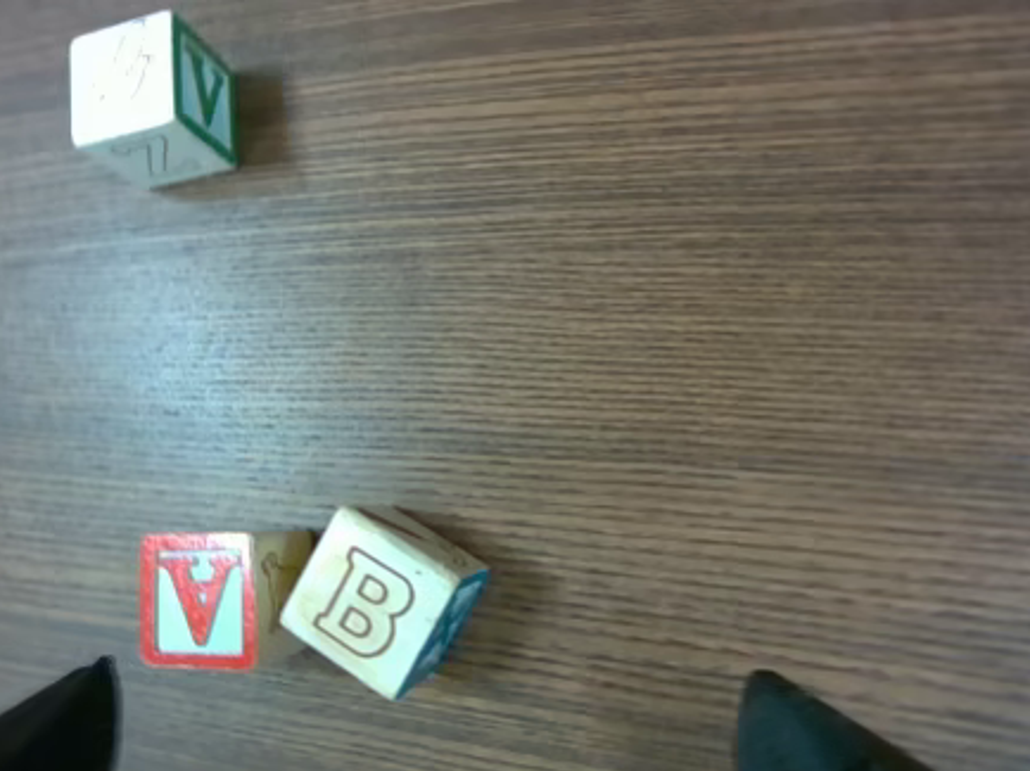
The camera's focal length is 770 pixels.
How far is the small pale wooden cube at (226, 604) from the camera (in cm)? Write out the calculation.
Physical size ≈ 2.9 cm
Edge pixels: (226, 534), (226, 667)
Size in the image = 667 − 534 = 133 px
Distance from the camera = focal length × physical size / size in the image = 770 × 2.9 / 133 = 16.8 cm
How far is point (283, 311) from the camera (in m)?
0.205
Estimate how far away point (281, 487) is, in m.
0.200
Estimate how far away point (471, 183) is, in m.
0.193
